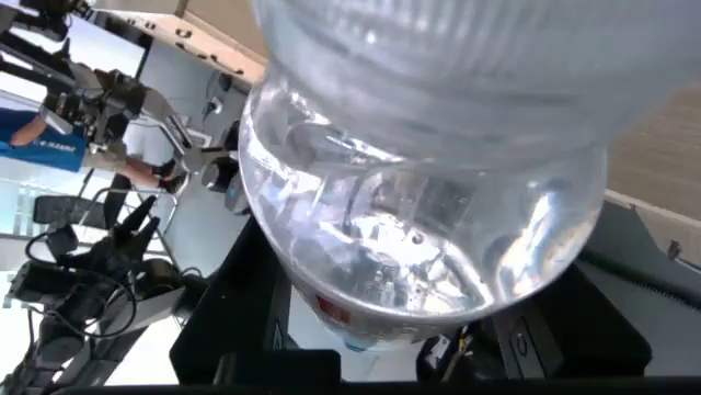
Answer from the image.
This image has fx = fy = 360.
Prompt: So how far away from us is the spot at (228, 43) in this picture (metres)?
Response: 0.903

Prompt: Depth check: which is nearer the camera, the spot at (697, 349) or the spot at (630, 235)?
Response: spot at (697, 349)

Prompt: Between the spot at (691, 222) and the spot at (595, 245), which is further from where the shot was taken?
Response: spot at (595, 245)

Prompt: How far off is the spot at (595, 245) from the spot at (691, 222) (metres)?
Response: 0.717

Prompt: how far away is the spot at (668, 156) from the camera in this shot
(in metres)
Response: 0.354

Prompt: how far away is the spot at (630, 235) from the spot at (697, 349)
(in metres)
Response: 0.270

